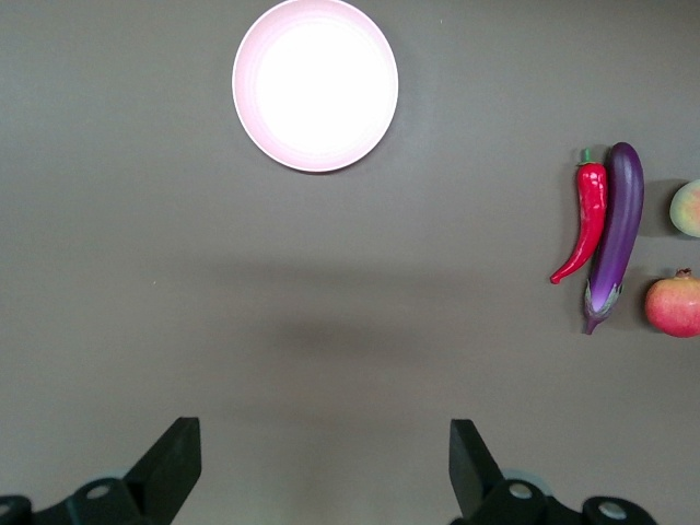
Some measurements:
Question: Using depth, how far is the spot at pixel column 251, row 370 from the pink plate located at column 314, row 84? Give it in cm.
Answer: 39 centimetres

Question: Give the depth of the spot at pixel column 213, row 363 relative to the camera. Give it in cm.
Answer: 60 centimetres

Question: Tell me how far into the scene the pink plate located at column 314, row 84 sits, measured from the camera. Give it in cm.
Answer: 51 centimetres

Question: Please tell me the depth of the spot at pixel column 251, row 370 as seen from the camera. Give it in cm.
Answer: 60 centimetres

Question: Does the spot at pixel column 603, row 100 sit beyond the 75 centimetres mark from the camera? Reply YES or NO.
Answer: NO

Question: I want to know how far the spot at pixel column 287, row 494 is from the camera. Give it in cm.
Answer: 64 centimetres

